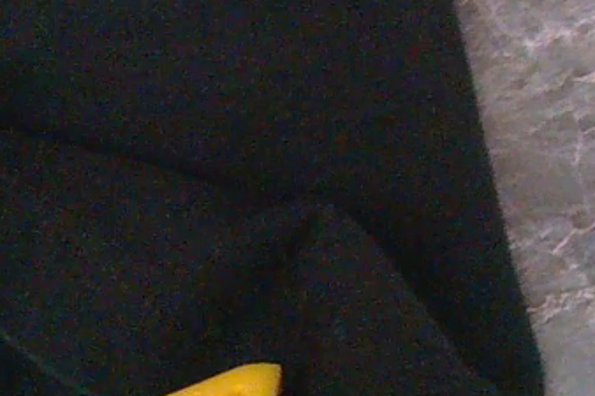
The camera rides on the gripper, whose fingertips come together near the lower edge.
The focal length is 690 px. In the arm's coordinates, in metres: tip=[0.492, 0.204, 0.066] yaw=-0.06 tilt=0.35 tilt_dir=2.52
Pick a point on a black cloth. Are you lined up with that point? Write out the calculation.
Black cloth: pixel (110, 122)
Spot straight below the gripper: (371, 266)
Error right in the picture ≈ -0.052 m
Error up in the picture ≈ 0.026 m
Picture right, in the arm's axes = (cos(yaw), sin(yaw)) = (cos(-0.06), sin(-0.06)) = (0.998, -0.060)
Picture up, in the arm's axes = (-sin(yaw), cos(yaw)) = (0.060, 0.998)
Move = error right · picture right + error up · picture up = -0.052 · (0.998, -0.060) + 0.026 · (0.060, 0.998) = (-0.050, 0.029) m
Target = tip + move = (0.492, 0.204) + (-0.050, 0.029) = (0.442, 0.233) m
Length of the move = √((-0.050)² + 0.029²) = 0.058 m
Lined up (within 0.02 m)? 0.058 ≥ 0.02, so no
